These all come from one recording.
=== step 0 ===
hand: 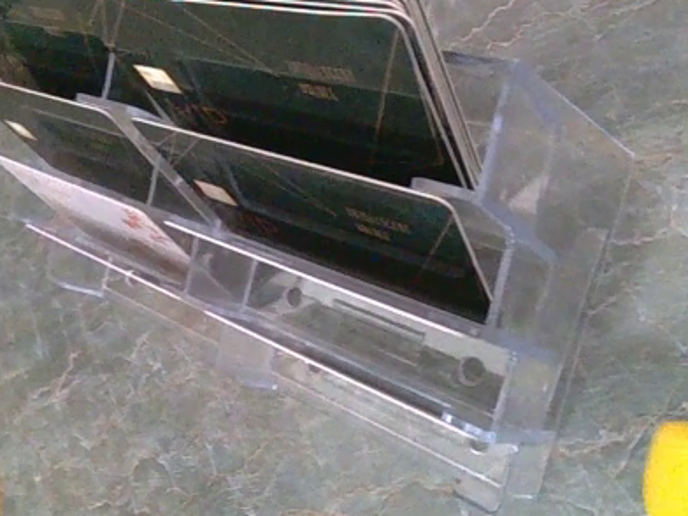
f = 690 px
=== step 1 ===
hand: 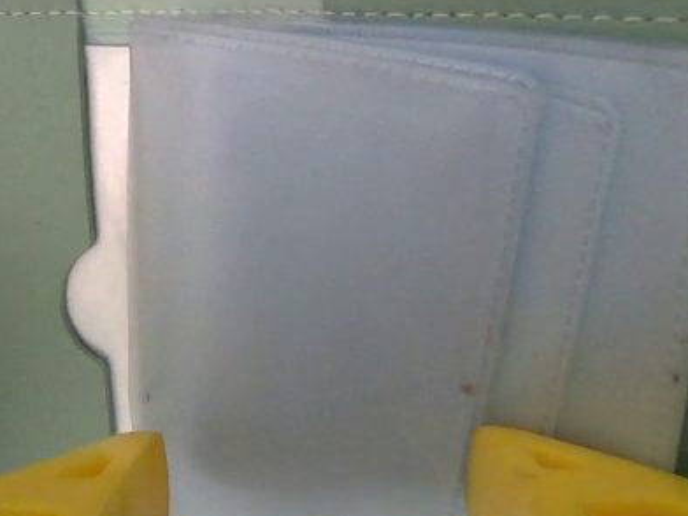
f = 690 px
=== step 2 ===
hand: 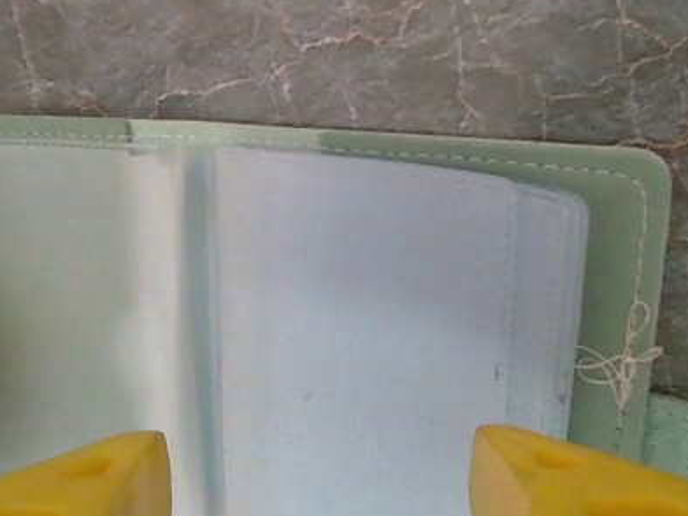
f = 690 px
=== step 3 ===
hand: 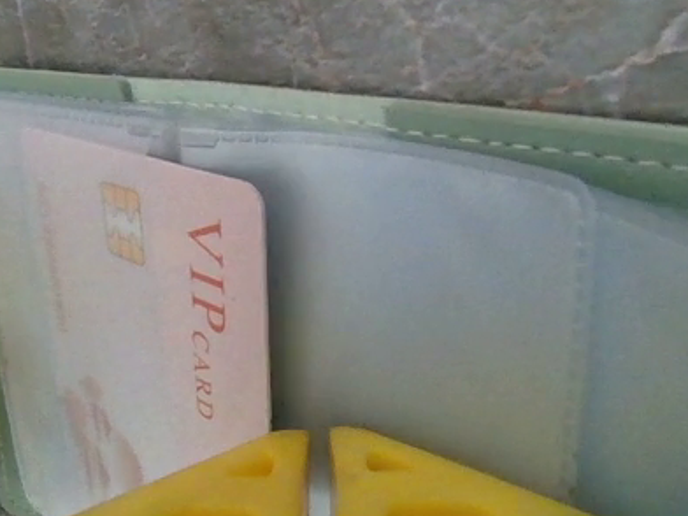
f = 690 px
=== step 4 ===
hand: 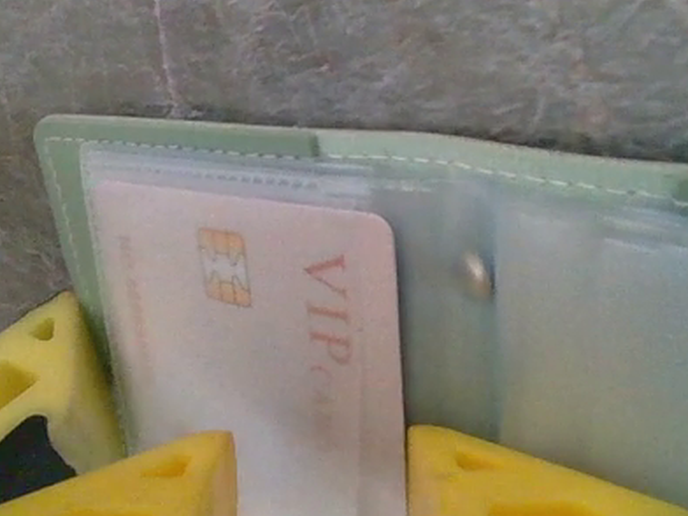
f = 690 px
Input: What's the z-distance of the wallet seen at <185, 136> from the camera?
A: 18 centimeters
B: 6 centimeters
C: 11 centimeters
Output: C
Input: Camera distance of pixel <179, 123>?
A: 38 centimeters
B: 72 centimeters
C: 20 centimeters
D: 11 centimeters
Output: D
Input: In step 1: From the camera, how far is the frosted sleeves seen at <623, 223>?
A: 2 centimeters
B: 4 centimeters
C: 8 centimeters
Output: C
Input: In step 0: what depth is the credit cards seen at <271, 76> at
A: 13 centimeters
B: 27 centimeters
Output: A
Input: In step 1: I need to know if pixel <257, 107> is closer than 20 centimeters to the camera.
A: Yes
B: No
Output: A
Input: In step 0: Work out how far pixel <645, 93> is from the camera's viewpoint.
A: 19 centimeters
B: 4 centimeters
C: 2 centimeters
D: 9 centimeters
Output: A
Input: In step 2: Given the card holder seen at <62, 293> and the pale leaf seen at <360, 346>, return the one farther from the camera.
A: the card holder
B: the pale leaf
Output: A
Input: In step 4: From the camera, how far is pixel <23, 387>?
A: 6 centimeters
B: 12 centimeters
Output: B
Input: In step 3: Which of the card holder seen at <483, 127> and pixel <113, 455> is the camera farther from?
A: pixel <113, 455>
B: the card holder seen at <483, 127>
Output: A
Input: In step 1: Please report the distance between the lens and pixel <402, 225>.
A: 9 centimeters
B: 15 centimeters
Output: A
